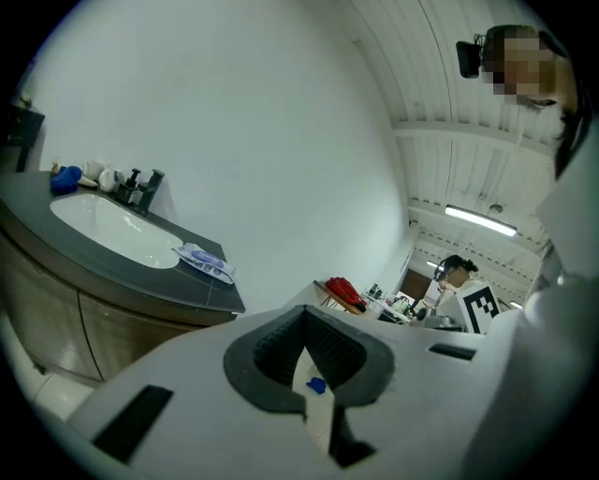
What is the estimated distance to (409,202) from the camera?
89.85 inches

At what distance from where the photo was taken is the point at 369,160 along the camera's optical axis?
1186 mm

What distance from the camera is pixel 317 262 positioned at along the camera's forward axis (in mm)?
1203

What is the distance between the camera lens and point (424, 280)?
4.014m

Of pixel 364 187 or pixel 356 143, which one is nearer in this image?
pixel 356 143

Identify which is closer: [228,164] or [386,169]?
[228,164]

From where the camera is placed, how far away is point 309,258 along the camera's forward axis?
3.674 feet

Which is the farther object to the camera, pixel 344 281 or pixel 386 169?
pixel 386 169

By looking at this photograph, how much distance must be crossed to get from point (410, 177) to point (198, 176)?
2709 mm

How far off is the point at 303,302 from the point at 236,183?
3.791 ft

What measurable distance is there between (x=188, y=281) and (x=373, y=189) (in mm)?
1649

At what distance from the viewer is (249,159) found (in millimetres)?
629

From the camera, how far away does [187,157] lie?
18.25 inches

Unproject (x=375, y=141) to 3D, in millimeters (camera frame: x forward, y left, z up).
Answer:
(1159, -756, 977)

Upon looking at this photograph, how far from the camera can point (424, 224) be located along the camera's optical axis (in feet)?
8.698

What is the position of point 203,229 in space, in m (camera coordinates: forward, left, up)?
(0.611, 0.474, 0.043)

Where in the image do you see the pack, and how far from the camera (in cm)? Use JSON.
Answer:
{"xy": [204, 260], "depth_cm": 39.3}

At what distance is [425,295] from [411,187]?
4332 millimetres
